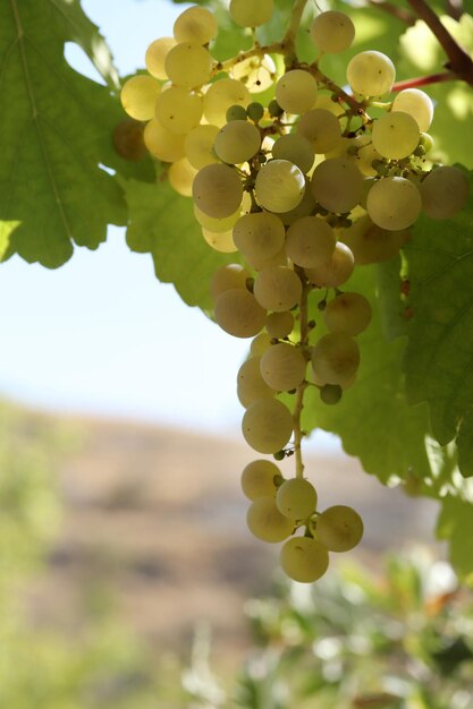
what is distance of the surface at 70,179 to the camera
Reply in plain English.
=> It's roughly 54.1cm from the lens.
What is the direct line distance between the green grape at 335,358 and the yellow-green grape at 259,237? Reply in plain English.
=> It's about 4.2cm.
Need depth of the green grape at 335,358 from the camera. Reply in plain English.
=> I'd estimate 44.0cm.
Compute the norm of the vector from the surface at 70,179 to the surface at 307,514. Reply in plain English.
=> That's roughly 16.9cm.
